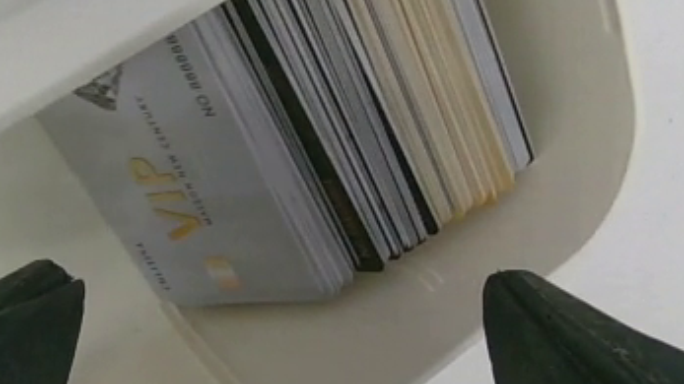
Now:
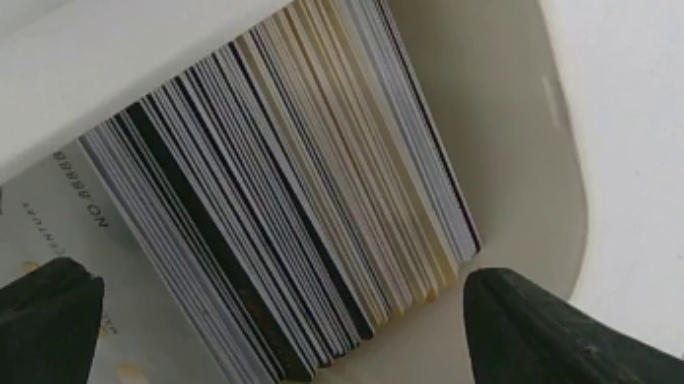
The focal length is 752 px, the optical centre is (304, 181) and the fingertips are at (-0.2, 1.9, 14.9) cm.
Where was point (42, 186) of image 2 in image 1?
[156, 78]
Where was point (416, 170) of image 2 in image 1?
[477, 72]
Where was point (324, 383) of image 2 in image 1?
[394, 273]
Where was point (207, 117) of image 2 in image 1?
[301, 12]
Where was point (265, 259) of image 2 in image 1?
[348, 151]
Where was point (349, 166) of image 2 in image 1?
[420, 66]
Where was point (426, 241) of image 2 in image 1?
[486, 145]
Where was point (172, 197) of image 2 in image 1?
[269, 90]
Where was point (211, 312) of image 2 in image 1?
[300, 200]
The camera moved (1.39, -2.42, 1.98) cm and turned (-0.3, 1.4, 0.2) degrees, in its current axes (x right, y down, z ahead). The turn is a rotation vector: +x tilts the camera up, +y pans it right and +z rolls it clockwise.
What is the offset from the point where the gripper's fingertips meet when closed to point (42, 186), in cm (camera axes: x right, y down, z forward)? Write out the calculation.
In image 1: (156, 78)
Lens distortion: small
Corrected for the turn = (156, 78) rotated by (0.3, -1.4, -0.2) degrees = (136, 74)
Disparity in y = 74 − 186 = -112 px
Pixels from centre = 74 − 181 = -107 px
Depth = (focal length × move down − pixels from centre × move ahead) ÷ disparity = (752 × (-2.42) − (-107) × 1.98) ÷ (-112) = (-1819.84 − (-211.86)) ÷ (-112) = -1607.98 ÷ (-112) = 14.4 cm
Right of the camera = (x − centre x) × depth ÷ focal length = (42 − 304) × 14.4 ÷ 752 = -5.0 cm
Down from the camera = (y − centre y) × depth ÷ focal length = (186 − 181) × 14.4 ÷ 752 = 0.1 cm
Offset = (right, down, depth) − fingertips = (-5.0, 0.1, 14.4) − (-0.2, 1.9, 14.9) = (-4.8, -1.8, -0.5) cm
Would the fingertips close on that exact spot? maybe
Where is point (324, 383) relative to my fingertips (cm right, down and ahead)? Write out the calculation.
In image 1: (394, 273)
Lens distortion: small
Corrected for the turn = (394, 273) rotated by (0.3, -1.4, -0.2) degrees = (376, 268)
Disparity in y = 268 − 383 = -115 px
Pixels from centre = 268 − 181 = 87 px
Depth = (focal length × move down − pixels from centre × move ahead) ÷ disparity = (752 × (-2.42) − 87 × 1.98) ÷ (-115) = (-1819.84 − 172.26) ÷ (-115) = -1992.1 ÷ (-115) = 17.3 cm
Right of the camera = (x − centre x) × depth ÷ focal length = (324 − 304) × 17.3 ÷ 752 = 0.5 cm
Down from the camera = (y − centre y) × depth ÷ focal length = (383 − 181) × 17.3 ÷ 752 = 4.6 cm
Offset = (right, down, depth) − fingertips = (0.5, 4.6, 17.3) − (-0.2, 1.9, 14.9) = (0.7, 2.7, 2.4) cm
Would the fingertips close on that exact spot? no
